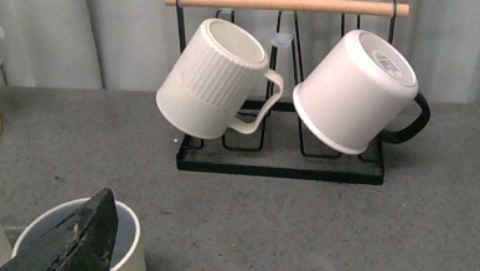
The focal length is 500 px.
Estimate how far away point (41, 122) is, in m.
0.62
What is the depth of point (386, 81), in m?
0.43
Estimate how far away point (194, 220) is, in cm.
47.9
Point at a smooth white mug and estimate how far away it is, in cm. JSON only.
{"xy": [223, 62], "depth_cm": 44.9}
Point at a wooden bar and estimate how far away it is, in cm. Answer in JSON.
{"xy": [190, 0], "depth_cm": 51.6}
